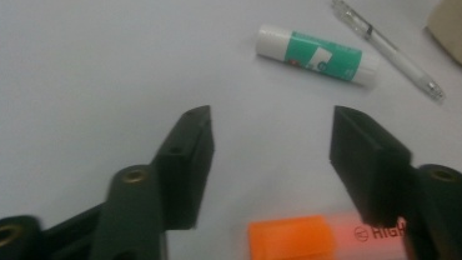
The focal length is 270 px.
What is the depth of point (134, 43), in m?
0.23
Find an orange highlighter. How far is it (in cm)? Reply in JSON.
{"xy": [319, 238], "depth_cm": 13.6}
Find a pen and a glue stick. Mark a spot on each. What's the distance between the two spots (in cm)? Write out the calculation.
Pen: pixel (347, 15), depth ≈ 27.3 cm
Glue stick: pixel (304, 50), depth ≈ 21.4 cm
Difference across the image ≈ 7.5 cm
Depth difference = 27.3 − 21.4 = 5.9 cm
Total distance = √(difference across the image² + depth difference²) = √(7.5² + 5.9²) = 9.5 cm
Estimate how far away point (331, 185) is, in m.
0.17
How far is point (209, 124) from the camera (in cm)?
9.7
